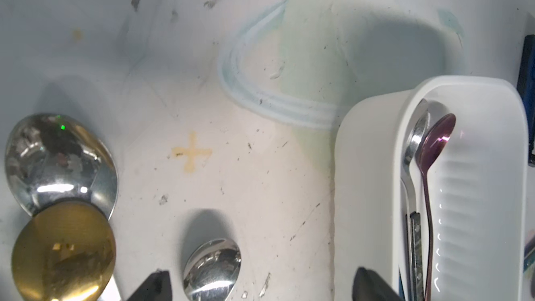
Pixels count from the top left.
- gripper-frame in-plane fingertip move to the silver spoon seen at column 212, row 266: left by 3 cm / down by 5 cm
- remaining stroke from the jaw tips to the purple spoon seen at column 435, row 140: 15 cm
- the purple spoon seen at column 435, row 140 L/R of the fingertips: right
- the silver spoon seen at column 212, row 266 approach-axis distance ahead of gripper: 4 cm
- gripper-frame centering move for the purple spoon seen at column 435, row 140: right by 16 cm / down by 4 cm
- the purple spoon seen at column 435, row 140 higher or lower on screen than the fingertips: higher
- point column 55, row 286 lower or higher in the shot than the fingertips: lower
